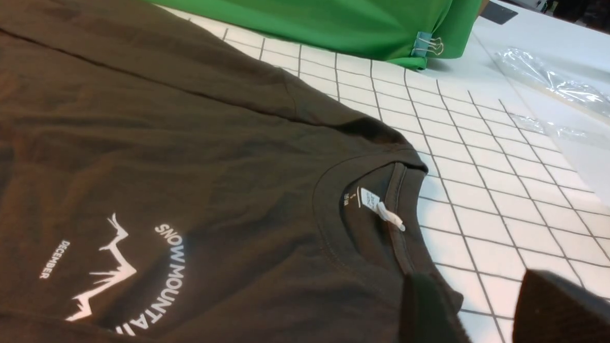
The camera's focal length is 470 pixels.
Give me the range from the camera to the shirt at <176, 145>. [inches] 15.2 inches
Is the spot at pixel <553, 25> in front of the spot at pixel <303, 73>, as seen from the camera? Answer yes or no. no
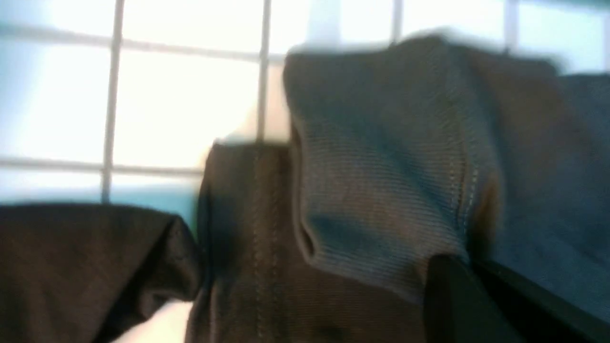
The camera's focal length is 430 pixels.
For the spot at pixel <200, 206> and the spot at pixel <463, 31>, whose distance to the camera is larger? the spot at pixel <463, 31>
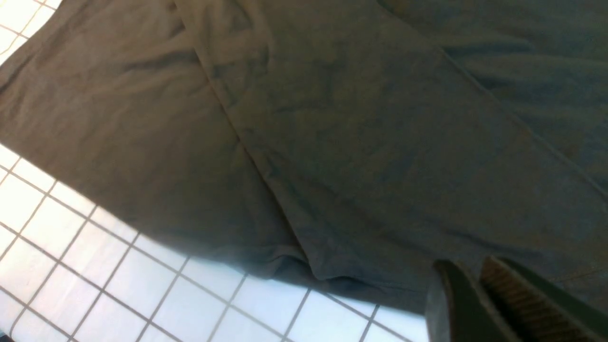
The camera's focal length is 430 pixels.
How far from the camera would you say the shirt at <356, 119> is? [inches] 14.2 inches
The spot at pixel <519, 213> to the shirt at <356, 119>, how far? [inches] 5.7 inches
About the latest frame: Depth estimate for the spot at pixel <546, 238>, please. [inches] 12.1 inches
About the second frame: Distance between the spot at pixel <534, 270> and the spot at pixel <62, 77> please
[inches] 5.9 inches
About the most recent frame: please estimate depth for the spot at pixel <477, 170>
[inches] 13.0 inches
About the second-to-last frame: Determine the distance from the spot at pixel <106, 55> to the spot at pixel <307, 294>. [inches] 3.6 inches
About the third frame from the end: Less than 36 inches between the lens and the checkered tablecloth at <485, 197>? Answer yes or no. yes
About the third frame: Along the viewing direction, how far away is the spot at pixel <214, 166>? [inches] 14.4 inches
